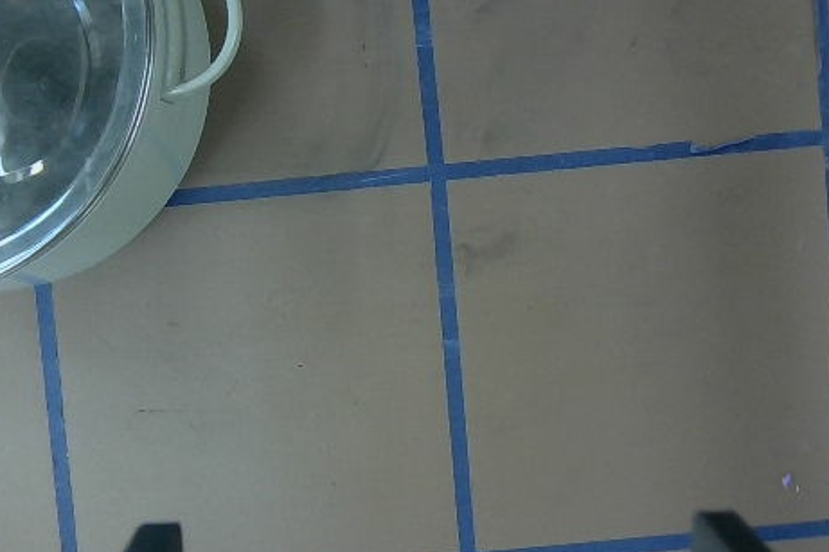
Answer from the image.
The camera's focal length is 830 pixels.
What's the fingertip-to-target distance if the target is the pot near (2, 72)?
A. 76.1 cm
B. 36.4 cm
C. 8.3 cm
D. 17.4 cm
B
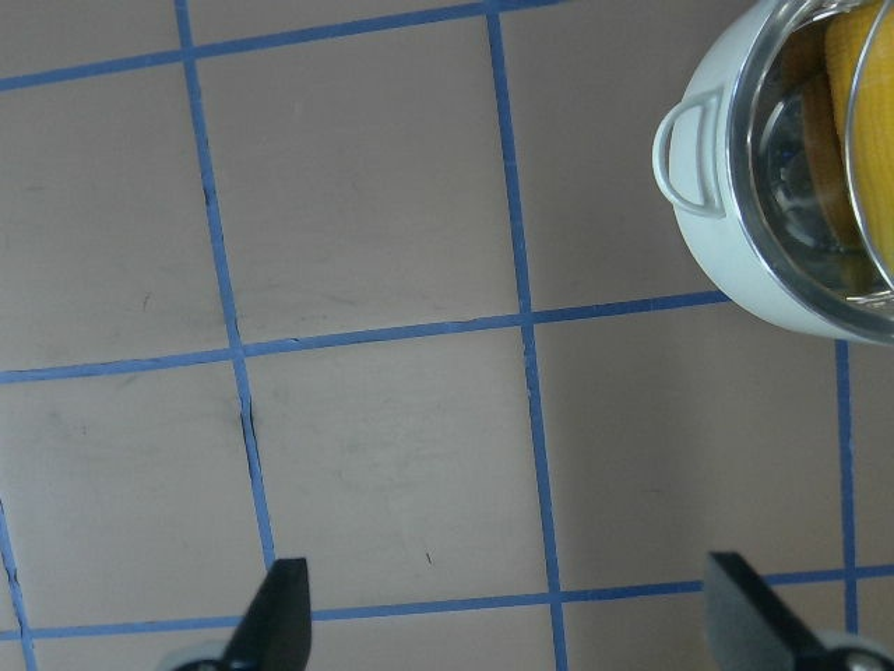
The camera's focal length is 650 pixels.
What's the fingertip-to-target distance if the target is the corn near (848, 28)?
A. 61.6 cm
B. 92.4 cm
C. 41.0 cm
C
